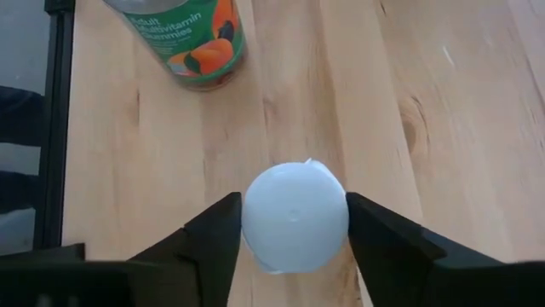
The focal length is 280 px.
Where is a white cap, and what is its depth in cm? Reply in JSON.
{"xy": [294, 208], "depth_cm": 9.9}
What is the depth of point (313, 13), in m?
0.212
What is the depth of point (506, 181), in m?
0.174
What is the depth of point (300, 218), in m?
0.098
